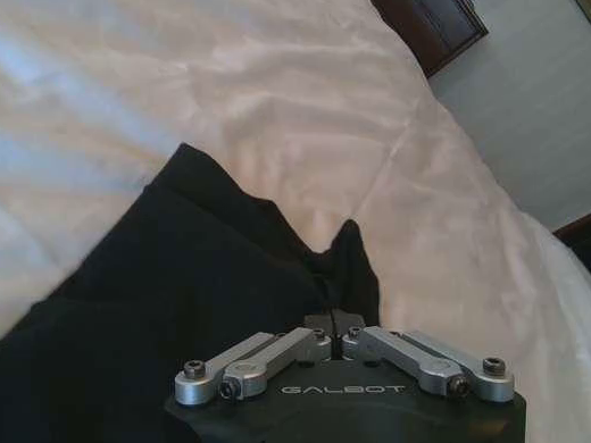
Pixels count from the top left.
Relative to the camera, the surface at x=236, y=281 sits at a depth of 9.5in.
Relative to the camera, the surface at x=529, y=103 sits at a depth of 119.8in.
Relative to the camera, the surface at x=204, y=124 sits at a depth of 12.9in.
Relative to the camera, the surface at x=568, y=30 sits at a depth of 110.1in.
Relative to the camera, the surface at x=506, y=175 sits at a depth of 129.2in.
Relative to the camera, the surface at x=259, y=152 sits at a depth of 14.5in.
